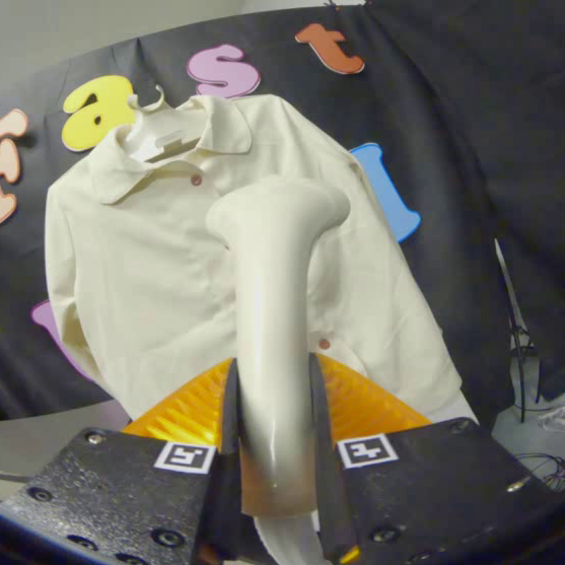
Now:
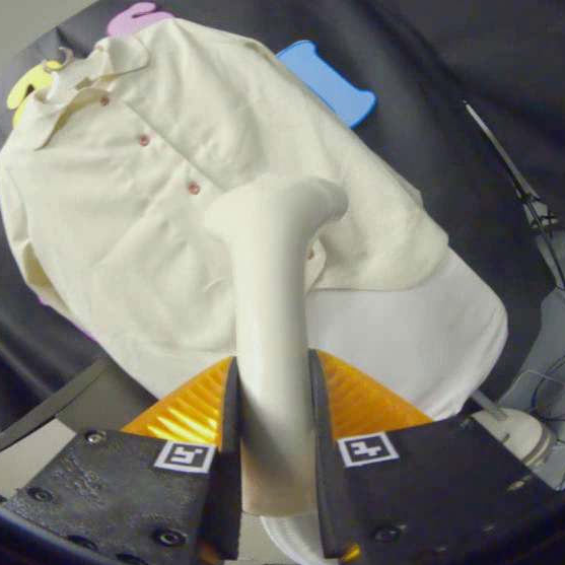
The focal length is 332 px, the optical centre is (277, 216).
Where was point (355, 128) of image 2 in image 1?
[401, 243]
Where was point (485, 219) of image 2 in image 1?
[476, 344]
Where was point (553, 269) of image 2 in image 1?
[516, 389]
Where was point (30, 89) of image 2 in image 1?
[94, 102]
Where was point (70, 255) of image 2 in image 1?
[118, 333]
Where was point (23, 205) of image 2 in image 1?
[75, 259]
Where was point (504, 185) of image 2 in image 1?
[501, 316]
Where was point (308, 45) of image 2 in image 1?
[376, 149]
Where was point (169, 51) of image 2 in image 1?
[273, 142]
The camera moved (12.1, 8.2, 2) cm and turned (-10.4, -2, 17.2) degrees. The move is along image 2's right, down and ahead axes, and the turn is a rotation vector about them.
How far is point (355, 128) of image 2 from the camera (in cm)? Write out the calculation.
Match in image 1: (401, 243)
Lens distortion: too large to triangulate
Depth ~ 77.2 cm
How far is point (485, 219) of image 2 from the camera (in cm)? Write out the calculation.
Match in image 1: (476, 344)
Lens distortion: too large to triangulate
Depth ~ 78.7 cm
